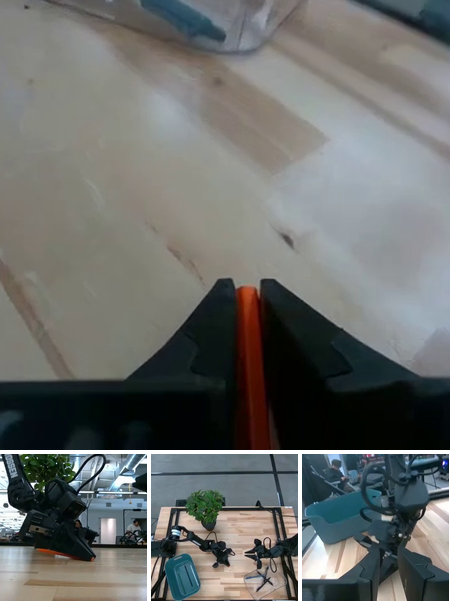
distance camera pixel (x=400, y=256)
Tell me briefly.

Somewhere near 125 mm.

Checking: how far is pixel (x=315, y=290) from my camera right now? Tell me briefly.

I'd estimate 112 mm.

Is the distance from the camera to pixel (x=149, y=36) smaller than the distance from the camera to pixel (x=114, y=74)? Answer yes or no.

no

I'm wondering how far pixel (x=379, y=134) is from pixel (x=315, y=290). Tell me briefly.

Best guess: 86 mm.

